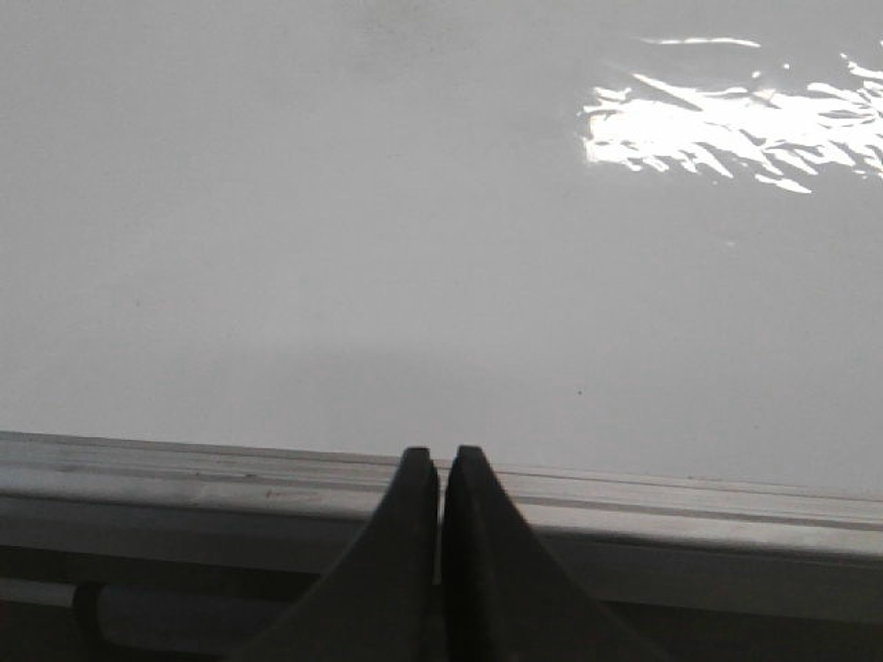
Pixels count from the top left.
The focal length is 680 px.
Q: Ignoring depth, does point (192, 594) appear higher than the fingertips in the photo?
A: No
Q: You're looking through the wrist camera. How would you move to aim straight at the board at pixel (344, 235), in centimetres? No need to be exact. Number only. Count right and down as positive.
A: -3, -1
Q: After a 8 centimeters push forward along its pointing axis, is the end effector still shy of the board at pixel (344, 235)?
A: Yes
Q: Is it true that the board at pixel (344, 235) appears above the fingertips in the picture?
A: Yes
